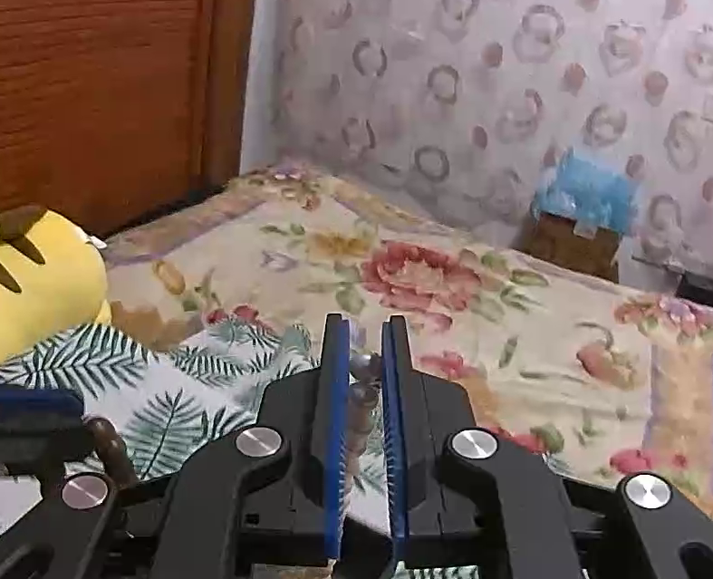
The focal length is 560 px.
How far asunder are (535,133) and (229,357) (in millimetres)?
1513

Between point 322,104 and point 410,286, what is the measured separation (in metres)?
1.294

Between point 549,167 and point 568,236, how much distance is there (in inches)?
13.45

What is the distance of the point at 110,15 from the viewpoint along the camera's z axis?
97.0 cm

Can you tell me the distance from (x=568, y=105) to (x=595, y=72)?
16.0 centimetres

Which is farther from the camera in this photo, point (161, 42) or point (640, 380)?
point (161, 42)

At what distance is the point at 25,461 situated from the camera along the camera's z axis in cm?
15.8

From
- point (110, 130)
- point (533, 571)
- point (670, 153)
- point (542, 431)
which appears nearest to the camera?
point (533, 571)

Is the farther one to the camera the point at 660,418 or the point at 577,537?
the point at 660,418

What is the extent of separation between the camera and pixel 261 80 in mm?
2297

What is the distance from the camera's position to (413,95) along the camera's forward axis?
2.068 metres

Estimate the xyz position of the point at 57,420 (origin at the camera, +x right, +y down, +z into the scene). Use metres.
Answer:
(-0.108, 0.052, 0.180)

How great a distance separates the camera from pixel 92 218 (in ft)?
3.823

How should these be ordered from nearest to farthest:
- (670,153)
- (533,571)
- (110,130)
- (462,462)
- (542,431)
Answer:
(533,571), (462,462), (542,431), (110,130), (670,153)

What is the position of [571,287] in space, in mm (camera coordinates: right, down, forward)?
(521, 7, 1296)

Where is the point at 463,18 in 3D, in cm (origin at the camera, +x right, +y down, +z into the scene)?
(39.6, -98.4, 185.2)

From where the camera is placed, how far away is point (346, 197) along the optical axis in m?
1.513

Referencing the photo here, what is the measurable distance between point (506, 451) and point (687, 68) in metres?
2.038

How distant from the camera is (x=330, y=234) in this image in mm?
1367

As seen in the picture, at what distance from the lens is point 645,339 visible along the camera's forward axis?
1.142 metres

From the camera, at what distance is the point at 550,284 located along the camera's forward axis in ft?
4.268

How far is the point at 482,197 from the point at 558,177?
319mm

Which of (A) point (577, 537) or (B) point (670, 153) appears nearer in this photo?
(A) point (577, 537)
